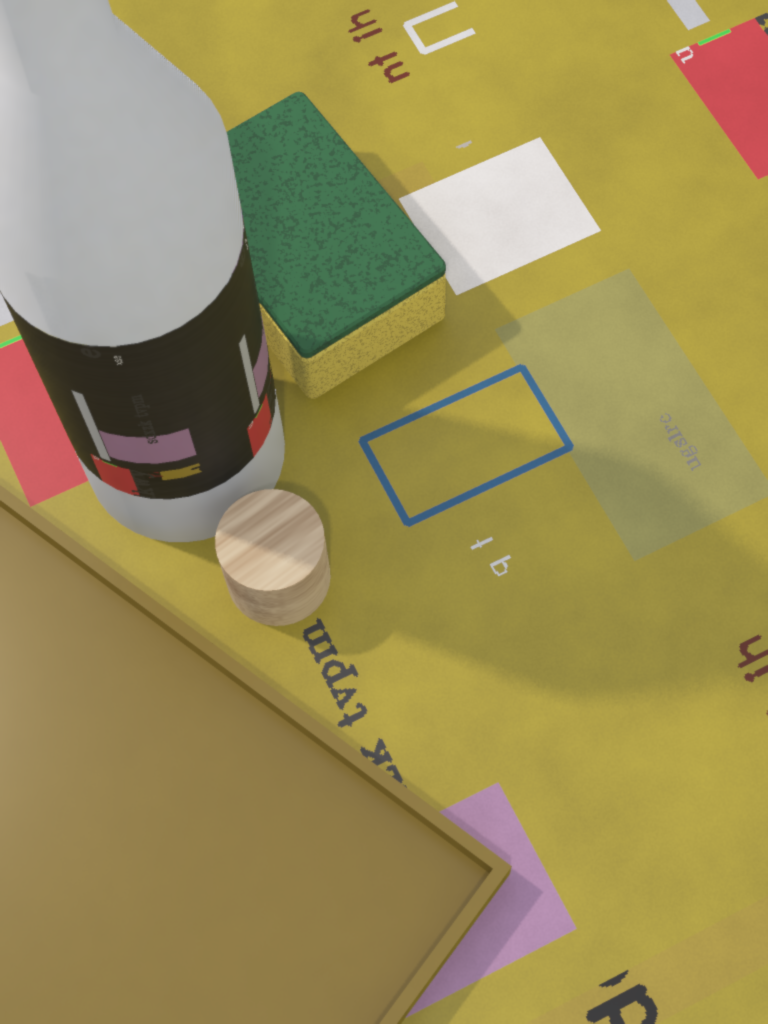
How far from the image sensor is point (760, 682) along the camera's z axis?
1.914ft

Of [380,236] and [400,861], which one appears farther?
[380,236]

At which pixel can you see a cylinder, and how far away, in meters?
[273, 556], 0.568 meters

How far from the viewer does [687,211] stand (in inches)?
26.06

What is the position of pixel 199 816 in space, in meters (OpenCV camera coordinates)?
(-0.064, 0.105, 0.567)

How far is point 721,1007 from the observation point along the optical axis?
1.771 ft

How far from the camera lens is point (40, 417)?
63.3 cm

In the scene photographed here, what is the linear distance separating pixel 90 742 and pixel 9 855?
0.047m

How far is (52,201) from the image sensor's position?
423 millimetres

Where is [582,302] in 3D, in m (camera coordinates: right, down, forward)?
(0.078, -0.083, 0.646)

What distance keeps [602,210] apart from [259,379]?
190 mm

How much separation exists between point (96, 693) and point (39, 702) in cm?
2.0

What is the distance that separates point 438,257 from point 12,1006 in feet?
0.996

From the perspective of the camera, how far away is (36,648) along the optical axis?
0.592 m

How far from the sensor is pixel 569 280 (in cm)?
65.1

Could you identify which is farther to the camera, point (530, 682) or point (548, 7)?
point (548, 7)

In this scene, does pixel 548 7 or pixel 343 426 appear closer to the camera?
pixel 343 426

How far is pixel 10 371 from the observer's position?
2.103 feet
